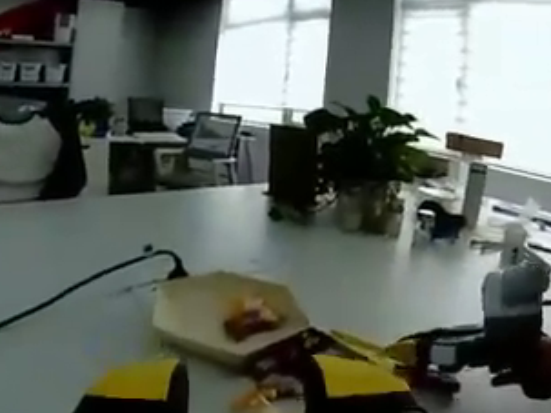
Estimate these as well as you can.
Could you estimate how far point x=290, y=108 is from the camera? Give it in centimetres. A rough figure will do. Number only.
345
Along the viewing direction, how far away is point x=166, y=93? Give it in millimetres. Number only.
4852
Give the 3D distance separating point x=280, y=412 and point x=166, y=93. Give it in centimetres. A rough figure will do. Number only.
504
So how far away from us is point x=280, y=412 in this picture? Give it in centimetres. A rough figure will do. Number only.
35
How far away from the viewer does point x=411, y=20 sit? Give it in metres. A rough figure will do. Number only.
2.47
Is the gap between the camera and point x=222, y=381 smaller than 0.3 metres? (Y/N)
N
